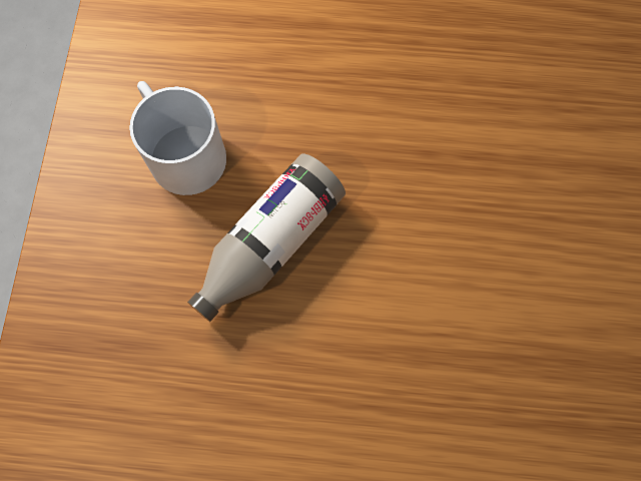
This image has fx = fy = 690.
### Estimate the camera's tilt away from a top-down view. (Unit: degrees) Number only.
18

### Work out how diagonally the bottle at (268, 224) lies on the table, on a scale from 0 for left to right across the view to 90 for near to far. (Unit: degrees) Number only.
50

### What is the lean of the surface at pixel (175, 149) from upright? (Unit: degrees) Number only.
90

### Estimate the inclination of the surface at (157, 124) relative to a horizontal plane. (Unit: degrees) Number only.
90

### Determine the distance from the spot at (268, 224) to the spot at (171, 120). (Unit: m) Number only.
0.180

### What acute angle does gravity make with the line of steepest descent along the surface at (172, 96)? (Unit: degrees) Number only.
0

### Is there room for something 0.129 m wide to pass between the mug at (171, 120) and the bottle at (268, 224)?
Nope.

